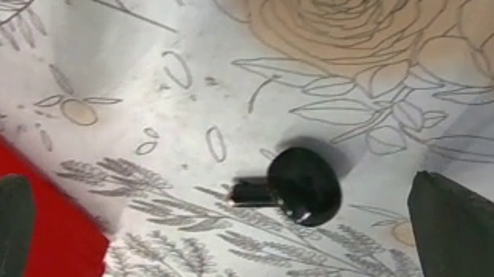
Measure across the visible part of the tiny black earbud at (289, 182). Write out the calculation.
Real size ≈ 1.5 cm
Edges: (282, 210), (300, 147)
Size in pixels = √((300 − 282)² + (210 − 147)²) = 66 px
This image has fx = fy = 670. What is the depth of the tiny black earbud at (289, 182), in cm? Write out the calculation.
Distance from the camera = focal length × real size / size in pixels = 670 × 1.5 / 66 = 15.2 cm
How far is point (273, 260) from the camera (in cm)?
19.5
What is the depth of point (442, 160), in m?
0.147
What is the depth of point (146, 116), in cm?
16.0
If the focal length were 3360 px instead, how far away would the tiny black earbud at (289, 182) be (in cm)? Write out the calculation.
Distance from the camera = focal length × real size / size in pixels = 3360 × 1.5 / 66 = 76.4 cm
